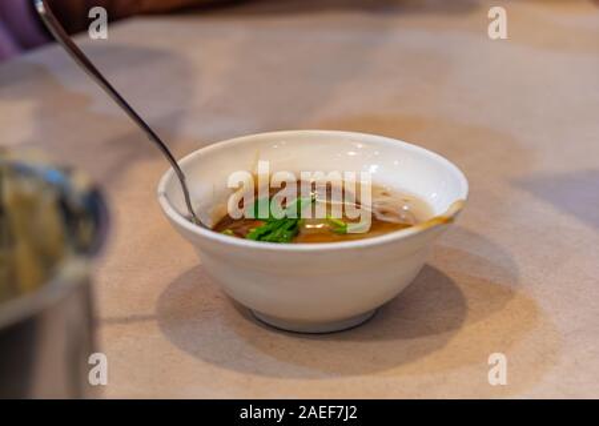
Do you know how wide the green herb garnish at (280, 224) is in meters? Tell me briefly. 0.017 m or so.
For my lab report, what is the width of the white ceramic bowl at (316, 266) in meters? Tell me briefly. I'd estimate 0.099 m.
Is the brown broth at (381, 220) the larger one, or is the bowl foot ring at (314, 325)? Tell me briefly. The brown broth, at its longest.
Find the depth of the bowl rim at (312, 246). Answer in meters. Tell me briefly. Somewhere near 0.450 m.
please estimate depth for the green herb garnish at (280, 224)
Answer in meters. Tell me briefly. Roughly 0.490 m.
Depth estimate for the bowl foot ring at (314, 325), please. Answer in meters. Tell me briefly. Roughly 0.486 m.
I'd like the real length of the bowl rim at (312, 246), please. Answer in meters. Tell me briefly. Roughly 0.112 m at its longest.
